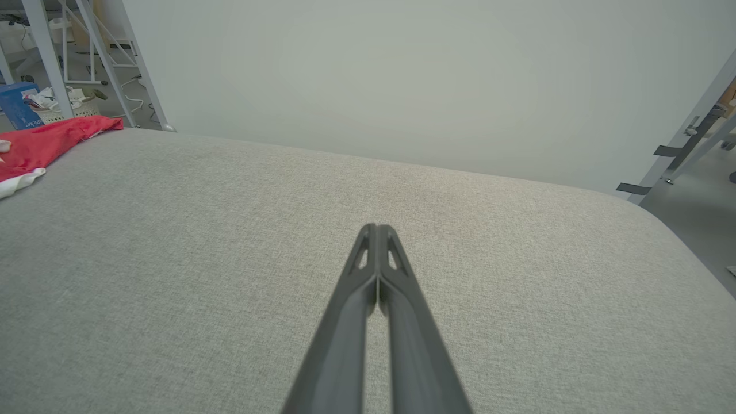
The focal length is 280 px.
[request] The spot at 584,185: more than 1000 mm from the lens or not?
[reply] No.
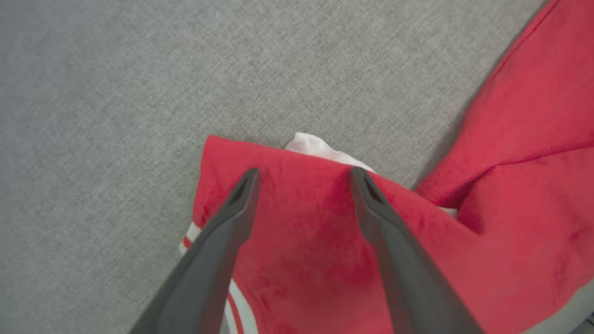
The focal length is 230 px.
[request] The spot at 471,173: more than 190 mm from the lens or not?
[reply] No.
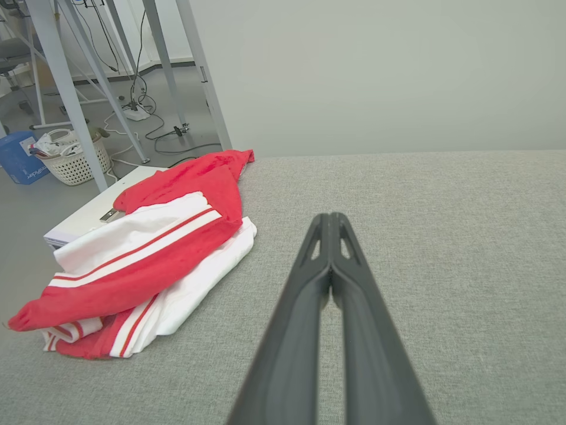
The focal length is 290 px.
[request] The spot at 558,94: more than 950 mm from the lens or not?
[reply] No.
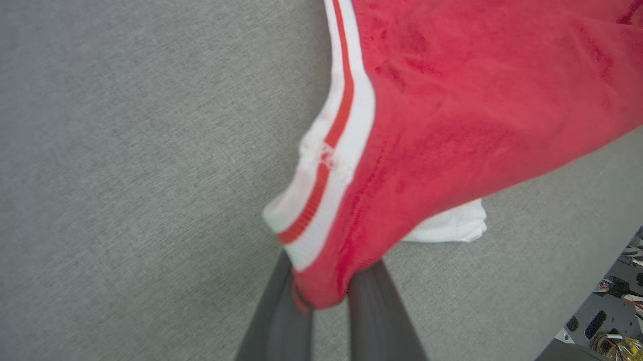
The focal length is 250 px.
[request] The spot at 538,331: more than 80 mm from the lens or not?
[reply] Yes.
